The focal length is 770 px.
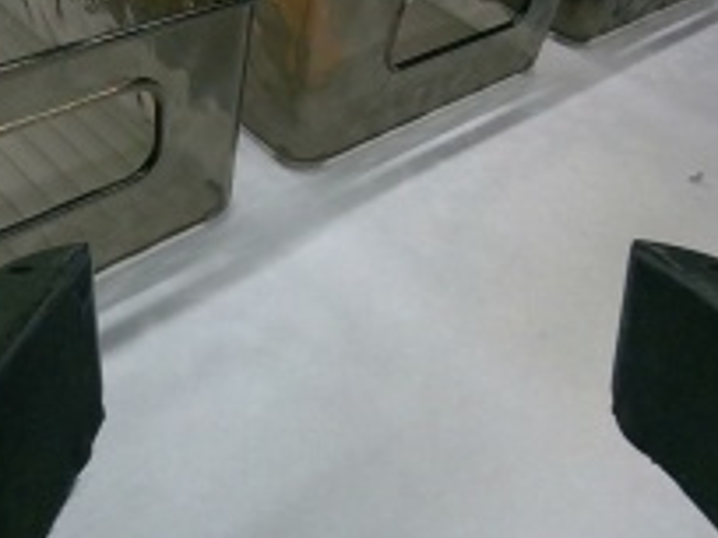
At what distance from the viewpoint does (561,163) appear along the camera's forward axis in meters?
0.303

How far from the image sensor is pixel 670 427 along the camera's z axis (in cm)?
9.5

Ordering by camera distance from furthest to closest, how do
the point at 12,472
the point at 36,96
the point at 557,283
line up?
the point at 557,283 → the point at 36,96 → the point at 12,472

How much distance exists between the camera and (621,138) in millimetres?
324

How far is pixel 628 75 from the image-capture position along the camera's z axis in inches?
14.41

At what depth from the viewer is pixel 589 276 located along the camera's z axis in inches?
10.18

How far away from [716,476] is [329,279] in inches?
6.08

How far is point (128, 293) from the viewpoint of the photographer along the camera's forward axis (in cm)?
21.4

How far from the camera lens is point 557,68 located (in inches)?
14.07

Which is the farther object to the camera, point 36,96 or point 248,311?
point 248,311

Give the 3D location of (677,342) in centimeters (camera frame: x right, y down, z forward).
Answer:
(3.7, 0.9, 9.3)

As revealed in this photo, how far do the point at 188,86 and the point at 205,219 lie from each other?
56 mm

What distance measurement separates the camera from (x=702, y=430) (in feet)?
0.294

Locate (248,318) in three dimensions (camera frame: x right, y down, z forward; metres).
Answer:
(-0.032, 0.014, 0.217)

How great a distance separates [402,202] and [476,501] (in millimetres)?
111

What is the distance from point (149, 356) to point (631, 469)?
0.130m

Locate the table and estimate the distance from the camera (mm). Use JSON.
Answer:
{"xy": [469, 395], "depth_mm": 213}

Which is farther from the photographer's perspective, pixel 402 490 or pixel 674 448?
pixel 402 490
